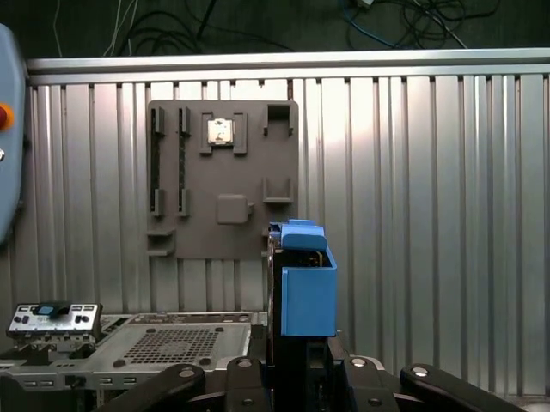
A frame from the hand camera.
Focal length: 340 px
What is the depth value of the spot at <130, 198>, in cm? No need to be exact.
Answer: 48 cm
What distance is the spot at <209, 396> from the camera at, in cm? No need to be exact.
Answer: 10 cm
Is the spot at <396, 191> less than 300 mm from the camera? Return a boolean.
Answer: False
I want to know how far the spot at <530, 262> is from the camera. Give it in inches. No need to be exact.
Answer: 19 in
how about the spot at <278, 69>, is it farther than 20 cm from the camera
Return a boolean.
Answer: True
